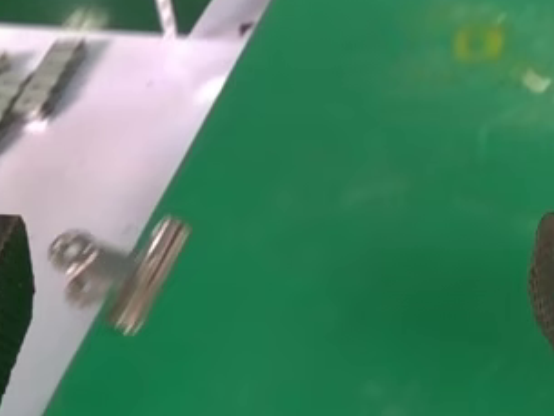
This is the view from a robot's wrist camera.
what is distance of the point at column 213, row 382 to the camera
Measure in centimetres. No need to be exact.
36cm.
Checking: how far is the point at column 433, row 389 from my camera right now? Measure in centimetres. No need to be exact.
35cm.
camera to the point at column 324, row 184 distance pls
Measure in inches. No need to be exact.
18in.
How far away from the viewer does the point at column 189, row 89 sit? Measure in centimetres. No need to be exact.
72cm.
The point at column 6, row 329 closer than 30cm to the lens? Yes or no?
Yes.
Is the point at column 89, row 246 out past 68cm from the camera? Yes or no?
No.
